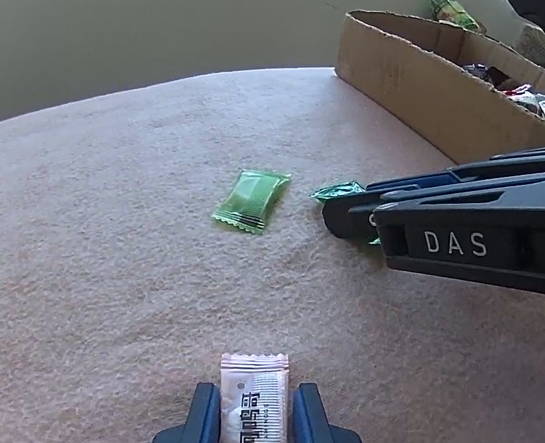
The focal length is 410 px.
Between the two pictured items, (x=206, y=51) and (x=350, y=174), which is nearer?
(x=350, y=174)

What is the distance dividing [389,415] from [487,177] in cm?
10.7

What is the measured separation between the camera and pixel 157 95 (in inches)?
11.72

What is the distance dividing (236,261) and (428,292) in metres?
0.081

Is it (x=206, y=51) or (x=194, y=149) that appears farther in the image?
(x=206, y=51)

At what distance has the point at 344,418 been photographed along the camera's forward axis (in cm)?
11.7

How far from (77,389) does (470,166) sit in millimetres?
178

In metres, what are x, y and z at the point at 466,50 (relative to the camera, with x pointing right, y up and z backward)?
(0.208, 0.193, -0.388)

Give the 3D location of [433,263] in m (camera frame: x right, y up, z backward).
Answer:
(0.040, -0.009, -0.096)

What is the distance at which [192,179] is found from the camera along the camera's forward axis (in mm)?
214

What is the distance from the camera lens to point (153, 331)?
0.140 m

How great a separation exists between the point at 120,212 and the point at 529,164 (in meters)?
0.182

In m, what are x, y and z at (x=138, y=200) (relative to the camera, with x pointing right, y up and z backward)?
(-0.066, 0.012, -0.197)

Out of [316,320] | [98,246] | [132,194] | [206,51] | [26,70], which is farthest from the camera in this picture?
[206,51]

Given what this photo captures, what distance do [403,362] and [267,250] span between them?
7.4 cm

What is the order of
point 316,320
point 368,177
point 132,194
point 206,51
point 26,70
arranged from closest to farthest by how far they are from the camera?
point 316,320 → point 132,194 → point 368,177 → point 26,70 → point 206,51

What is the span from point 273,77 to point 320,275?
0.738 feet

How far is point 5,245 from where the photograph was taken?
166mm

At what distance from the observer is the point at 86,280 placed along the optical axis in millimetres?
155

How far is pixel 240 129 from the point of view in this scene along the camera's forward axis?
258mm

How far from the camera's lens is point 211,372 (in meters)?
0.126

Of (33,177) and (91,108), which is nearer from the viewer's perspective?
(33,177)

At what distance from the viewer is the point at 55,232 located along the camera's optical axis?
0.575ft
